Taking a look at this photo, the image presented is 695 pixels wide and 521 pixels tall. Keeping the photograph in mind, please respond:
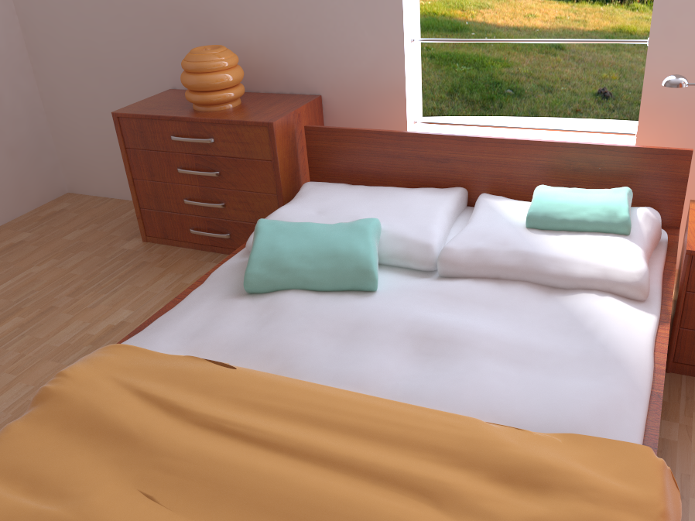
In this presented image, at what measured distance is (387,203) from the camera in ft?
8.07

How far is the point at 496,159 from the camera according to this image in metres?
2.50

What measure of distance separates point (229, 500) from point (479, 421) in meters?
0.55

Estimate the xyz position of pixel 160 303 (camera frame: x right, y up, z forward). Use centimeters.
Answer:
(-74, -17, 272)

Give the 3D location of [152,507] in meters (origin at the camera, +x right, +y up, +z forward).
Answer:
(-0.38, -0.49, 1.35)

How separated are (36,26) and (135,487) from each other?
289 centimetres

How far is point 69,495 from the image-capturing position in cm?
138

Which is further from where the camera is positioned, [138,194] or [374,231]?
[138,194]

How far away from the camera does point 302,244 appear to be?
212cm

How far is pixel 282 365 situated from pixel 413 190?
102 centimetres

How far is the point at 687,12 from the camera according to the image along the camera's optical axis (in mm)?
2265

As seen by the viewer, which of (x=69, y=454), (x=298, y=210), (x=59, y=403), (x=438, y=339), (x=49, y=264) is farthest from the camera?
(x=49, y=264)

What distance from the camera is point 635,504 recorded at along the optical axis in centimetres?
124

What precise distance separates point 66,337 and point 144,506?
4.52 ft

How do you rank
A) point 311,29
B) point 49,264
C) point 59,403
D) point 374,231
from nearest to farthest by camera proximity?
point 59,403 < point 374,231 < point 311,29 < point 49,264

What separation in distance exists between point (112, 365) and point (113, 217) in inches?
76.5

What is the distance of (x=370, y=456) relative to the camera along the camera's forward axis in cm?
139

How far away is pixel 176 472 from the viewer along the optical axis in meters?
1.41

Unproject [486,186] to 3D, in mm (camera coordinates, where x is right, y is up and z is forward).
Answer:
(520, 278, 2568)

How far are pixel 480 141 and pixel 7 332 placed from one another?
1915 millimetres

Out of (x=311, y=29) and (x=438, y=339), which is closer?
(x=438, y=339)

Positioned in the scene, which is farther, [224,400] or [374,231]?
[374,231]

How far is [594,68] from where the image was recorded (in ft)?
14.5
